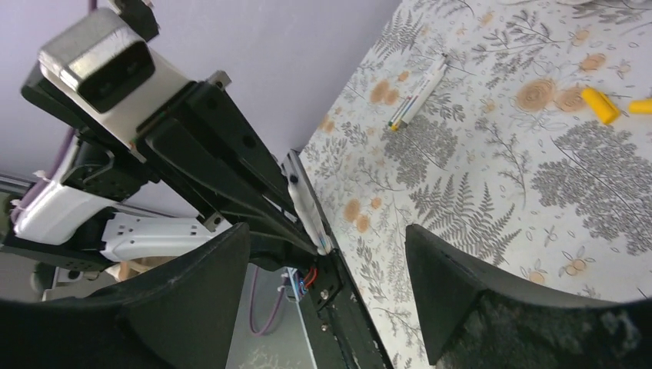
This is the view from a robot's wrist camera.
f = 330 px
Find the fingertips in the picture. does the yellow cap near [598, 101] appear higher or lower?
higher
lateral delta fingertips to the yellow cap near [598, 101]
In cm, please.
right by 25.0
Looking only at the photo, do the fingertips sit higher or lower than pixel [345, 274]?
higher
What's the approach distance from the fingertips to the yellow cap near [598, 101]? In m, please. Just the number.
0.176
